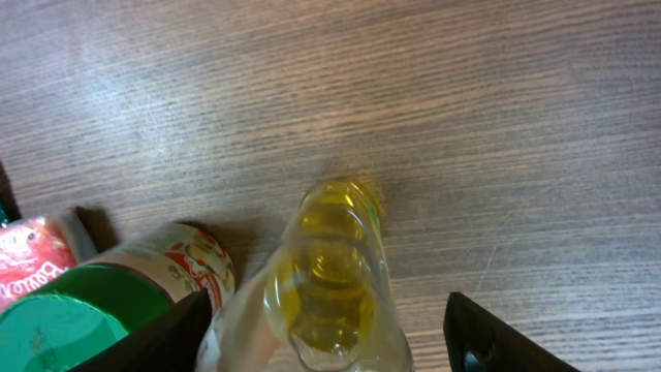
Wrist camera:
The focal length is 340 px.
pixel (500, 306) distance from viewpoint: 18.6 centimeters.
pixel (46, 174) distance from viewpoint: 20.0 centimeters.
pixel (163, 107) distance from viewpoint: 18.5 centimeters.
